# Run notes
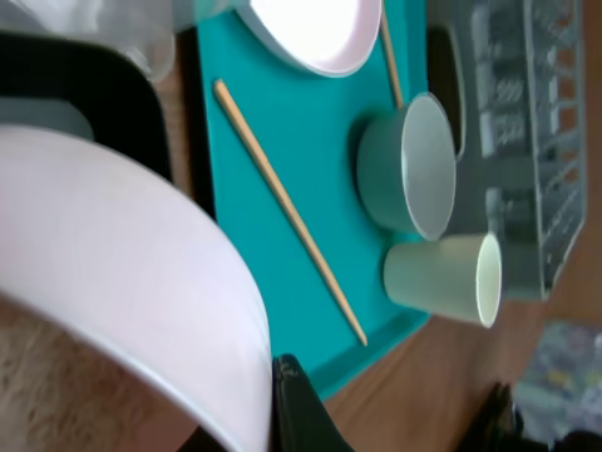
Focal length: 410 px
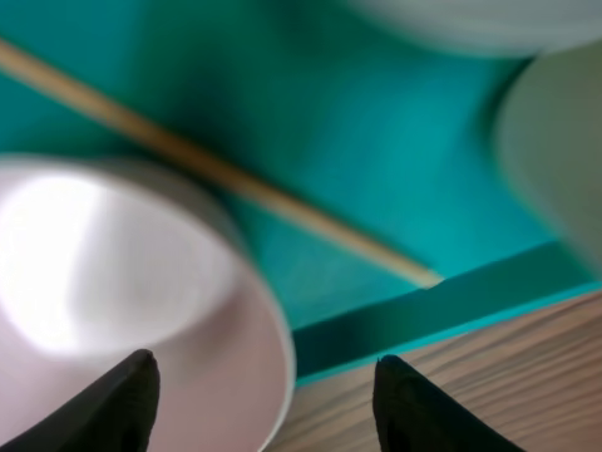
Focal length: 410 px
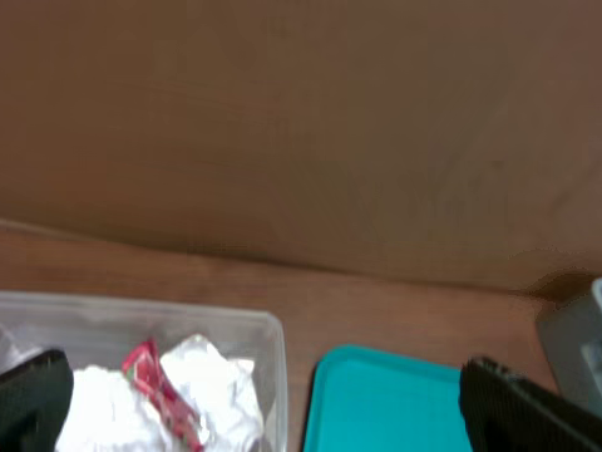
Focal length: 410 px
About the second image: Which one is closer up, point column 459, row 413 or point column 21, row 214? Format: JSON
{"value": "point column 459, row 413"}
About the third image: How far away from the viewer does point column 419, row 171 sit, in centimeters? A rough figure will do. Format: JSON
{"value_cm": 45}
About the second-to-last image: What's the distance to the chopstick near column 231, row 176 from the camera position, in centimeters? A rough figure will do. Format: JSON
{"value_cm": 13}
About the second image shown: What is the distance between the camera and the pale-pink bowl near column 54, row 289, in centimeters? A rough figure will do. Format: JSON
{"value_cm": 14}
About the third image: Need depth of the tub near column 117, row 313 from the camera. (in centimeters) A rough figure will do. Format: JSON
{"value_cm": 41}
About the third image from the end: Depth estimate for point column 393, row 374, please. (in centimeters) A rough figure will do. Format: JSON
{"value_cm": 40}
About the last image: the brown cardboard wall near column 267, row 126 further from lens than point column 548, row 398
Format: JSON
{"value": true}
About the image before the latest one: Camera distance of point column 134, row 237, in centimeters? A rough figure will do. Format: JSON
{"value_cm": 14}
